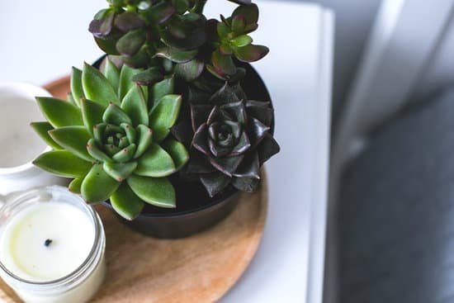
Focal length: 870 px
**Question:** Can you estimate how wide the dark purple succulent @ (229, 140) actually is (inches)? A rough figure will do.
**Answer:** 4 inches, roughly.

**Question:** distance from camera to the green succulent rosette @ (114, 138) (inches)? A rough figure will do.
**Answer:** 28 inches.

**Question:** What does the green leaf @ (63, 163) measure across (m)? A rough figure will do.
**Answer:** 0.02 meters wide.

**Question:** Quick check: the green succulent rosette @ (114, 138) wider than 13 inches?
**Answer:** no

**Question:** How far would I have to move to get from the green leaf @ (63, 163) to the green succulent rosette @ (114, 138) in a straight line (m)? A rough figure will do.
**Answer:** I get 0.05 meters.

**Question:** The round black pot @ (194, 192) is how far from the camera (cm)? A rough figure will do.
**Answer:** Approximately 75 centimeters.

